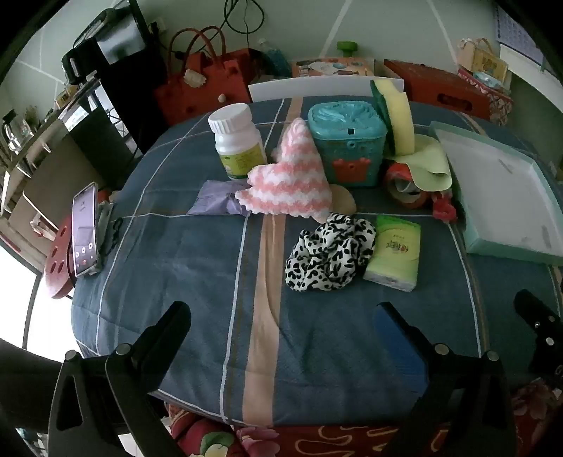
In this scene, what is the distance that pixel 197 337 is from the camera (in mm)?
197

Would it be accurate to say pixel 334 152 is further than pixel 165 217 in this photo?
No

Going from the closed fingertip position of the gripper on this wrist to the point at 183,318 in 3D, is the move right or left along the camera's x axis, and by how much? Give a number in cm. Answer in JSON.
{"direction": "left", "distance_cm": 4.6}

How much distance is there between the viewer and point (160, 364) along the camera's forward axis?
0.213 feet

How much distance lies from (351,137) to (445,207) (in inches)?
5.46

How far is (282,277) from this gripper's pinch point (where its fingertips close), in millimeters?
87

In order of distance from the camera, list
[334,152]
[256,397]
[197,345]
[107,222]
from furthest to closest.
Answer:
1. [107,222]
2. [334,152]
3. [197,345]
4. [256,397]

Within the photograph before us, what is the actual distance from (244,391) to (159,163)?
1.477 feet

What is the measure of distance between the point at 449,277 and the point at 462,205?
0.095m

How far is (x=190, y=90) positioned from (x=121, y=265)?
0.563 meters

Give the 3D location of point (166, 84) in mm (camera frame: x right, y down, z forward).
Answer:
(-370, -511, 492)

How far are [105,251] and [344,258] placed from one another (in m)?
0.380

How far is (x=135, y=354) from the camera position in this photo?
2.28 inches

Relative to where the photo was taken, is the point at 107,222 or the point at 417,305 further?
the point at 107,222

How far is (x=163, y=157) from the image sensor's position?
1.353ft

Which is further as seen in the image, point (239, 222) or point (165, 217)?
point (165, 217)

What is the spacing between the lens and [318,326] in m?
0.184

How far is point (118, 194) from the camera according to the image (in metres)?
0.379

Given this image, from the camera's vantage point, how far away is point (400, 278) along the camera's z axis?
0.560 feet

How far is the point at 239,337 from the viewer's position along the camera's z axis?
0.627 feet

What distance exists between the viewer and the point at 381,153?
218 mm

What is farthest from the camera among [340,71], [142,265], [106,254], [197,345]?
[340,71]

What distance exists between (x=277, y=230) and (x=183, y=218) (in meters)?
0.143

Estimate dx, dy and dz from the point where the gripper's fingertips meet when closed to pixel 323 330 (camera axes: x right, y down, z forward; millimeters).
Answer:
(39, 46, 50)

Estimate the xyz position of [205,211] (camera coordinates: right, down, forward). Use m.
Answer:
(-0.101, -0.041, 0.279)

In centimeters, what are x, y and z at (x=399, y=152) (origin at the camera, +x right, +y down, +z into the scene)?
(14.6, -10.8, 21.8)

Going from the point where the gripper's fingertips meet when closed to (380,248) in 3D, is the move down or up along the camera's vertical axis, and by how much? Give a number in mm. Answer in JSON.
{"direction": "up", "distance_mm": 28}
